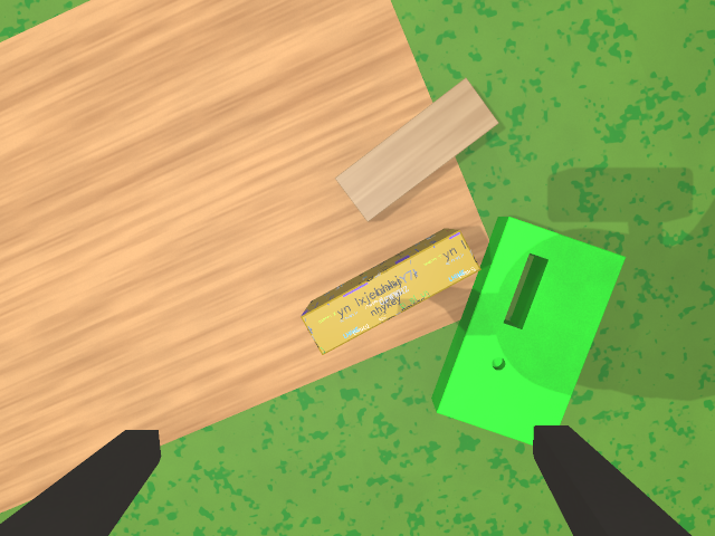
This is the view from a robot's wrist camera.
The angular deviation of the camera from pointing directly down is 5°.
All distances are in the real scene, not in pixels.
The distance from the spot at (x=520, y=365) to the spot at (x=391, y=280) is 91 mm.
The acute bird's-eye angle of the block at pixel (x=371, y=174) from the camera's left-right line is 37°.
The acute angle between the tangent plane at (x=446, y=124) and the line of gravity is 90°.
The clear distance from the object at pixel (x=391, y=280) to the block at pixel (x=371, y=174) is 24 mm.
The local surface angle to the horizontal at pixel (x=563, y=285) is 0°.
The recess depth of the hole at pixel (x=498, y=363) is 7 mm.
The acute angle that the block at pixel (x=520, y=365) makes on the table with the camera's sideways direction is 71°.
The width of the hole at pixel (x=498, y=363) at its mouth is 7 mm.
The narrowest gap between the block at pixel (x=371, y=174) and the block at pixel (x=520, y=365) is 42 mm.
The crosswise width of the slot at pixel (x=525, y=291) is 11 mm.
